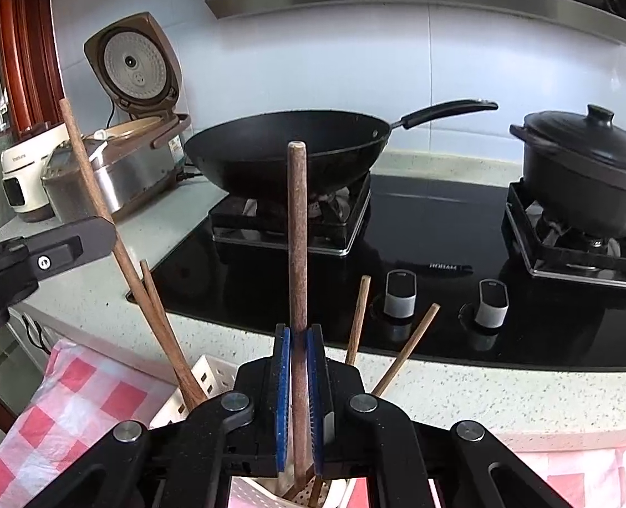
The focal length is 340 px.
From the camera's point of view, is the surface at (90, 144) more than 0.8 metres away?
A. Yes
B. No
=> B
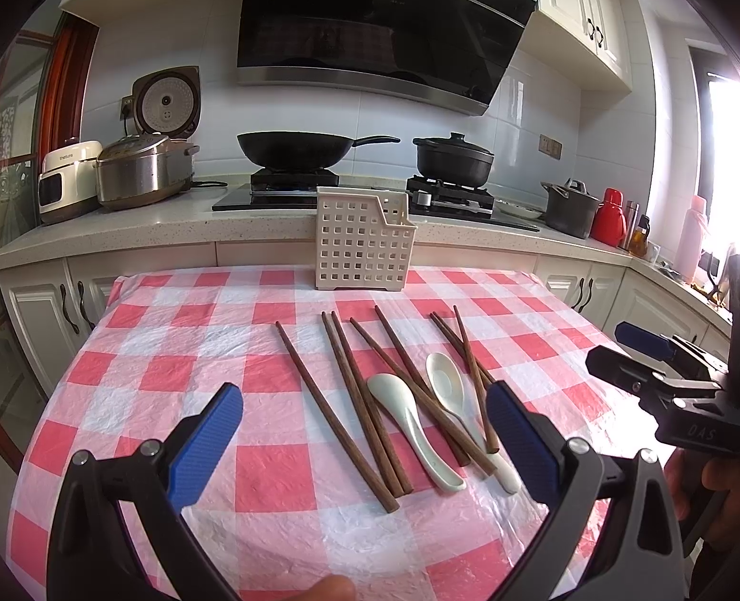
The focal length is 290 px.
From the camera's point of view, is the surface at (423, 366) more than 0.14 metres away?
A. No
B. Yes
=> B
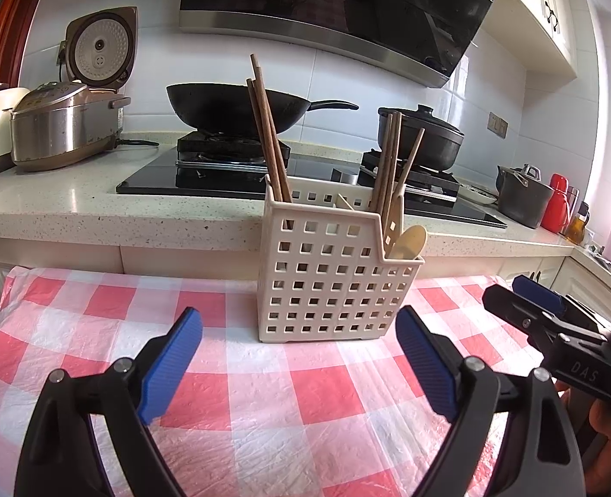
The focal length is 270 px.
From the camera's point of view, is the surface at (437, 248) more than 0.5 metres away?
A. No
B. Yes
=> A
